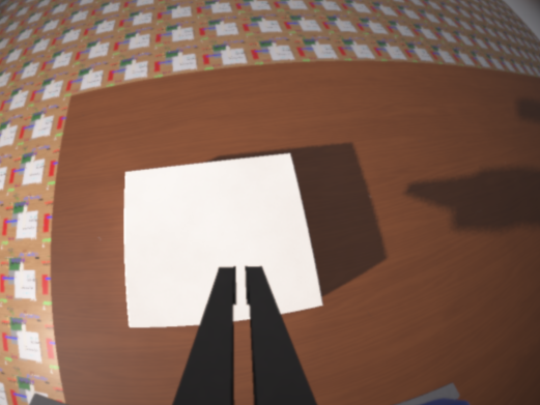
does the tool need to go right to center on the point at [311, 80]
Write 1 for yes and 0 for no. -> 1
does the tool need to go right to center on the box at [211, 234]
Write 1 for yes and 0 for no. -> 0
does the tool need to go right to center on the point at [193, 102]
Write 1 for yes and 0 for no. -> 0
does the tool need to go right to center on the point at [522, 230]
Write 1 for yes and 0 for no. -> 1
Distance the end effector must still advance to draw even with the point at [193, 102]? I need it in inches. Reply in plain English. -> Along the tool axis, the point at [193, 102] sits beyond the tool tip by 7.2 inches.
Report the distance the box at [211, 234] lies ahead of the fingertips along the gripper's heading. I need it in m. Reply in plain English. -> The box at [211, 234] lies ahead of the gripper tips, along the gripper axis, by 0.055 meters.
